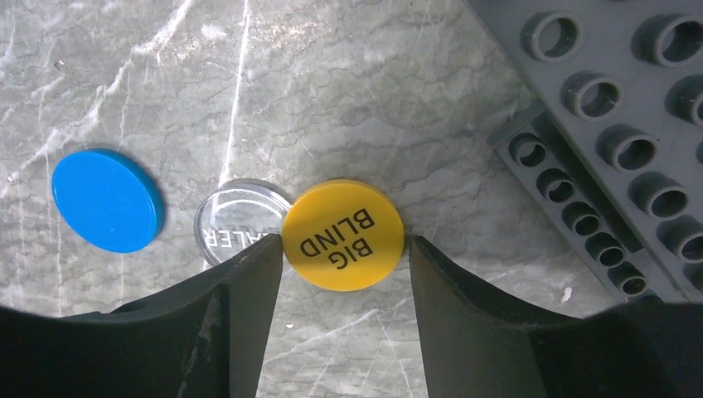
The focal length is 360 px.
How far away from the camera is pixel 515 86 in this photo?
12.2 cm

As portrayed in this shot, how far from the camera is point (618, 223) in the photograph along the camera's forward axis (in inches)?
4.61

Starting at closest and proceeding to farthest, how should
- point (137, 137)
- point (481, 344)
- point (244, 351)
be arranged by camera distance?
point (481, 344) → point (244, 351) → point (137, 137)

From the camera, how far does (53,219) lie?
0.570ft

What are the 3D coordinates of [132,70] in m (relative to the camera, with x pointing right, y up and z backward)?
(-0.087, 0.049, -0.138)

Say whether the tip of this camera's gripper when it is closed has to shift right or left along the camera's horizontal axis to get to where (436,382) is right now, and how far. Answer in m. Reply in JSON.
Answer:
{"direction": "right", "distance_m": 0.027}

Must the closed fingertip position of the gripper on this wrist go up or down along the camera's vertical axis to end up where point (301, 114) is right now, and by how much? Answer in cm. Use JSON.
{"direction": "up", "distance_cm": 5.0}

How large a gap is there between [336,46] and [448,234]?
8.5 cm

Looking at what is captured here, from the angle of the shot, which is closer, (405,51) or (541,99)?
(541,99)

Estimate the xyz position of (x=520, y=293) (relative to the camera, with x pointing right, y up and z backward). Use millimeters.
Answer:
(71, -42, -156)

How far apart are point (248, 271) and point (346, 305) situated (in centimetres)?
7.8

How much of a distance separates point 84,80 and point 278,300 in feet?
0.41

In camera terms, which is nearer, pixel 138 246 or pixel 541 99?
pixel 541 99

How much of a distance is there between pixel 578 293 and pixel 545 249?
0.03m

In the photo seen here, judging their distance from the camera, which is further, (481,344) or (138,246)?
(138,246)

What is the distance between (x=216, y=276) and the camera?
0.10 m

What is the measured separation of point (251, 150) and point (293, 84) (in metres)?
0.03

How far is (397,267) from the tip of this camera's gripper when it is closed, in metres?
0.03

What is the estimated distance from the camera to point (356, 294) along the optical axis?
0.17m

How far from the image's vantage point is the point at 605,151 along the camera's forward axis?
3.21 inches

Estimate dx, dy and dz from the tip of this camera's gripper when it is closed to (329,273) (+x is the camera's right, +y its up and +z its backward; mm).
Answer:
(-6, -13, -3)

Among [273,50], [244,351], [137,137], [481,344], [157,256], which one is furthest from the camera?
[157,256]

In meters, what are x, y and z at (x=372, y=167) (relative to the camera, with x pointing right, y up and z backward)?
(0.006, 0.011, -0.141)

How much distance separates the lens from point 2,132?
6.17 inches

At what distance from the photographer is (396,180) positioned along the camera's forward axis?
0.14m

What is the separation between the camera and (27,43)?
0.14 meters

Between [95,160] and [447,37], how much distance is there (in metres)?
0.15
